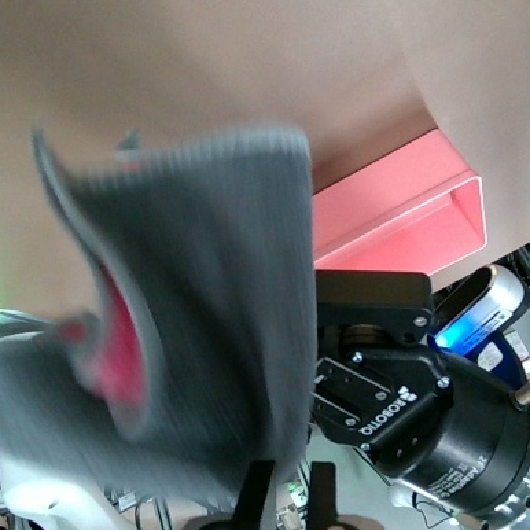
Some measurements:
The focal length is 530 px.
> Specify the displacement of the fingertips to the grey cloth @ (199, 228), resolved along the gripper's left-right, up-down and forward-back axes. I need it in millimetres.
That's 27 mm left, 81 mm up and 2 mm back.
